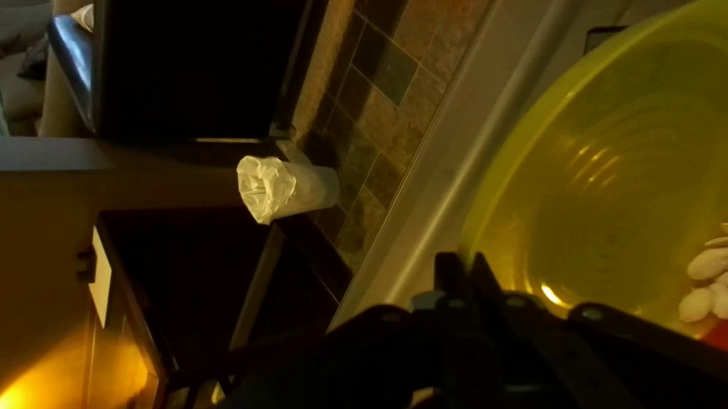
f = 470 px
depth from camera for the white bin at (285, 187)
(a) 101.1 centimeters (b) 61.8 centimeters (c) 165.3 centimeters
c

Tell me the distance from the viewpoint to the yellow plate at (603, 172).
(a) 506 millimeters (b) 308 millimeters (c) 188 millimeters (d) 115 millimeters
c

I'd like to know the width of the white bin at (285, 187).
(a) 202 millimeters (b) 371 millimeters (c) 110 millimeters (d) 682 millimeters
a

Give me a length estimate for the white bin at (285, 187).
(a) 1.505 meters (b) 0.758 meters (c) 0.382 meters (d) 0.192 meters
c

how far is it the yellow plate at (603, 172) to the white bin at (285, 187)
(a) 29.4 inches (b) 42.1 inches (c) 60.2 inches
c

